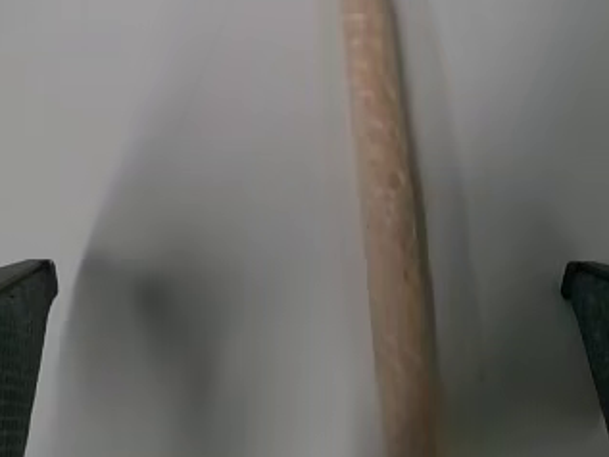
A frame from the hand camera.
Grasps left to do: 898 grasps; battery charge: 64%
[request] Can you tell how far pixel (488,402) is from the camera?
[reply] 9.5 cm
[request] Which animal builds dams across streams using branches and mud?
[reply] The beaver.
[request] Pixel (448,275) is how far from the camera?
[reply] 9.8 cm
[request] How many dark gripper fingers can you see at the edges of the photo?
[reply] Two.
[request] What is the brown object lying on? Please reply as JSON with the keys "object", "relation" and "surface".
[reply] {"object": "brown stick", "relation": "on", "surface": "pale grey surface"}
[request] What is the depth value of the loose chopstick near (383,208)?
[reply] 9.8 cm
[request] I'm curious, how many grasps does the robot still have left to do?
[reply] The robot has 898 grasps left to do.
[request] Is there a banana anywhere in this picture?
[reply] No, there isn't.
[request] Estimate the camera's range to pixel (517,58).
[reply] 10.2 cm
